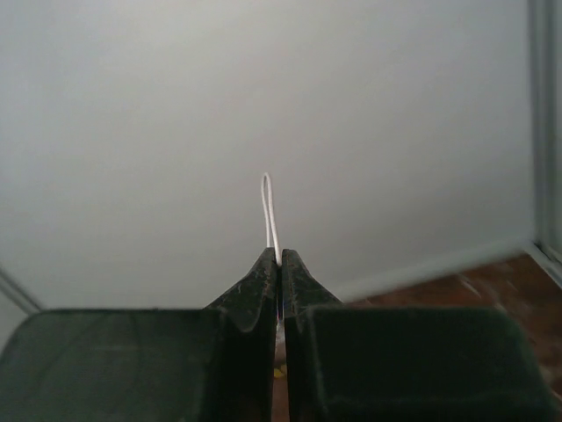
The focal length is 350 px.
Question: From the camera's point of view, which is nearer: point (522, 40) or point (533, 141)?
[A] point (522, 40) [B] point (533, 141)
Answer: A

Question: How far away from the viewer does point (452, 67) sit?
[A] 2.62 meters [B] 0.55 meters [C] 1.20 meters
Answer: B

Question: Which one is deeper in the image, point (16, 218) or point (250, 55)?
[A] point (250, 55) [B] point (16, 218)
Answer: B

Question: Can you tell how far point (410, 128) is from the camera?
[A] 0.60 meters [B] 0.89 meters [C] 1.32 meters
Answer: A

